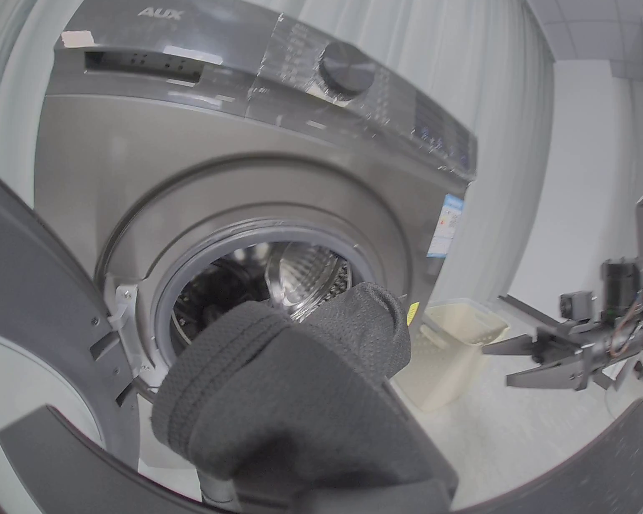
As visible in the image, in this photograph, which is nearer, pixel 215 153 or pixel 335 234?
pixel 215 153

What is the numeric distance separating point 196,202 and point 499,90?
5.117 feet

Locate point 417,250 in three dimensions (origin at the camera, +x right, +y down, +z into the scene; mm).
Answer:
(152, -9, 324)

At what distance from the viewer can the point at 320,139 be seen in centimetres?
19.4

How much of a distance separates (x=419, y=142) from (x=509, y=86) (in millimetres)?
1477

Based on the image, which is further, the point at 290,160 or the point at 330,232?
the point at 330,232

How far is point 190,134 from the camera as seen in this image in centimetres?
15.0

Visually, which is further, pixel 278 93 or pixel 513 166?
pixel 513 166

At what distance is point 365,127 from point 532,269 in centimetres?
246.6

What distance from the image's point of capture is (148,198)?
161 mm

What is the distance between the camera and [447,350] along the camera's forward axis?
578 millimetres

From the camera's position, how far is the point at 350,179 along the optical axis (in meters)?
0.23

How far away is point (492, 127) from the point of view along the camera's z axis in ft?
2.81

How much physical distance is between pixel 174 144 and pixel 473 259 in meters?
1.57

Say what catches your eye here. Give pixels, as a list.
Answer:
- cloth (290, 391)

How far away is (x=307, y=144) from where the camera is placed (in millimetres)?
192

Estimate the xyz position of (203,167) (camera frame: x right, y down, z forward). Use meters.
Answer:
(-0.107, -0.077, 0.169)

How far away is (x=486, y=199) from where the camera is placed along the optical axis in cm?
106.4
